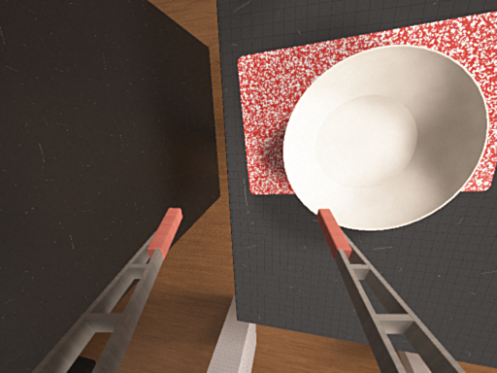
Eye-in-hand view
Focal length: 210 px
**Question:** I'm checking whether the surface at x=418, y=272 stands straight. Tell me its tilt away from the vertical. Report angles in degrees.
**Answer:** 90°

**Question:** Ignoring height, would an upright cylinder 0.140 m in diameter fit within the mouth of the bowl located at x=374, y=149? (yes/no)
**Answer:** Yes

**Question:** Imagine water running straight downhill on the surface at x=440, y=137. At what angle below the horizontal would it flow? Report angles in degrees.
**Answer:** 33°

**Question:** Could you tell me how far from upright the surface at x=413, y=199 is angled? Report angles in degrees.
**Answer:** 43°

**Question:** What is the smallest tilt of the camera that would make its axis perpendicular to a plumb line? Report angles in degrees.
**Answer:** 68°

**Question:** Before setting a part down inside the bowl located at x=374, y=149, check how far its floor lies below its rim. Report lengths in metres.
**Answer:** 0.046 m

